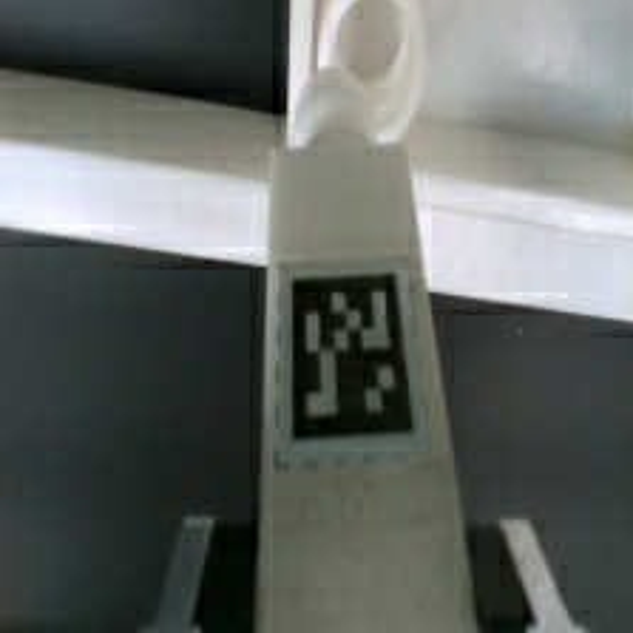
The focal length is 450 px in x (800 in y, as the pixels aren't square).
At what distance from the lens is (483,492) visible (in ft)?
0.827

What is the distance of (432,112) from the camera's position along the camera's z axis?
0.558ft

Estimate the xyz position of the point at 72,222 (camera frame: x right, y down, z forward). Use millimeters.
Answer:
(-86, -19, 161)

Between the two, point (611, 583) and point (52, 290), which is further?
point (611, 583)

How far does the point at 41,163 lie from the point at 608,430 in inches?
10.40

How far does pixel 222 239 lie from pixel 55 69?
7.6cm

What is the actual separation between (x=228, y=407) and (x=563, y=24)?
17.6 centimetres

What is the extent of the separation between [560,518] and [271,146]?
0.209 meters

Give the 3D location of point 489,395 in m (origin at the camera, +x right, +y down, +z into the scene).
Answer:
(0.087, 0.023, 0.225)

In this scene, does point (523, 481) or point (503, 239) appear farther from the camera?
point (523, 481)

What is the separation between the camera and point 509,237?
15.8cm

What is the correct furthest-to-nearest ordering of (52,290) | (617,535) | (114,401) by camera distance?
1. (617,535)
2. (114,401)
3. (52,290)

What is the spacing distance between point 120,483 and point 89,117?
0.141m

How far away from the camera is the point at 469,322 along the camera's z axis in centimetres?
20.8

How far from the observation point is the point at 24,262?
0.205m

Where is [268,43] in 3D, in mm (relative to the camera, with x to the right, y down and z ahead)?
(-18, -56, 165)

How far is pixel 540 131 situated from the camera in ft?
0.564

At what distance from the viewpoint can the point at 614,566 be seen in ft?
0.901

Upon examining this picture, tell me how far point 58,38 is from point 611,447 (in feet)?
0.913

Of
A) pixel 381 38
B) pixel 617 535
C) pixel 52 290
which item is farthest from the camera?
pixel 617 535

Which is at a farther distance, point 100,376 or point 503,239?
point 100,376

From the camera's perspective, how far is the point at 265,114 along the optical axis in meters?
0.174

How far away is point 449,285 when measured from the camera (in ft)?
0.543
